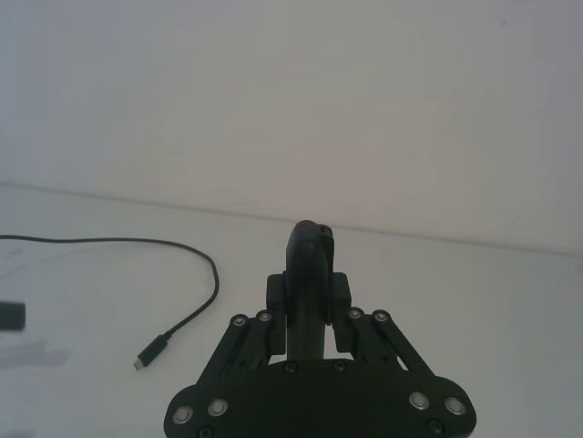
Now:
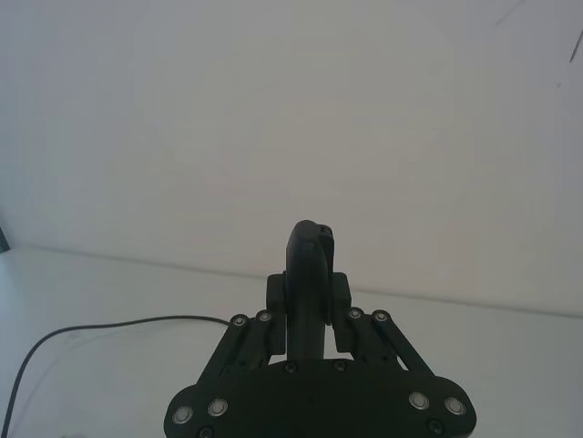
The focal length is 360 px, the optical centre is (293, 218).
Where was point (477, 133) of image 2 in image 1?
[432, 64]
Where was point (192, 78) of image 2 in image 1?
out of view
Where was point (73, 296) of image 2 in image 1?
[16, 218]
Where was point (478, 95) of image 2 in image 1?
[435, 25]
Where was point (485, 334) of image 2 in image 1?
[427, 255]
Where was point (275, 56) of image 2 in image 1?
out of view
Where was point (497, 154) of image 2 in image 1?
[448, 86]
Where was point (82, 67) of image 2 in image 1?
out of view
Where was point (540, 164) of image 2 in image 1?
[485, 98]
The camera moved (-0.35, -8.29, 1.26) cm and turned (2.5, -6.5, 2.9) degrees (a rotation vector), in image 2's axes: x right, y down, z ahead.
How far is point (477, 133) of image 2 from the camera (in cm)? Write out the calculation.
Match in image 1: (432, 64)
Lens distortion: small
Without the rotation = (432, 64) rotated by (-2.5, 6.5, -2.9) degrees = (470, 67)
Disparity in y = 67 - 133 = -66 px
Pixels from centre = 67 - 218 = -151 px
Depth = (focal length * move down - pixels from centre * move ahead) / disparity = (360 * (-8.29) - (-151) * 1.26) / (-66) = (-2984.4 - (-190.26)) / (-66) = -2794.14 / (-66) = 42.3 cm
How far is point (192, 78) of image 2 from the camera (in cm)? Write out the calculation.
Match in image 1: out of view, so can't triangulate
Depth by eye ≈ 50.3 cm
